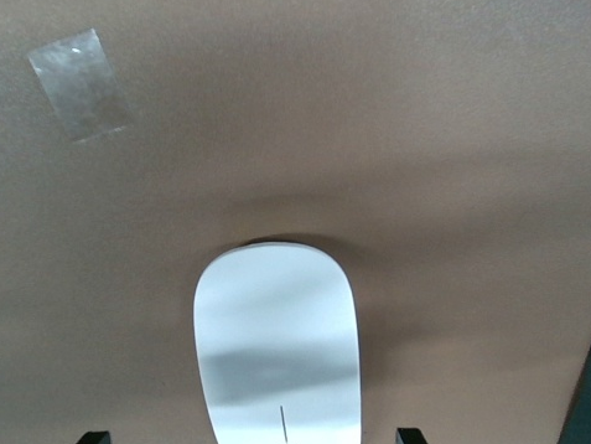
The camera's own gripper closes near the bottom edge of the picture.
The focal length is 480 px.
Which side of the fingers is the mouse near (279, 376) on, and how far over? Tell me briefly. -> 0.008 m right, more or less.
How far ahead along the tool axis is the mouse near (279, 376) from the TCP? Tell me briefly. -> 0.013 m along the approach axis.
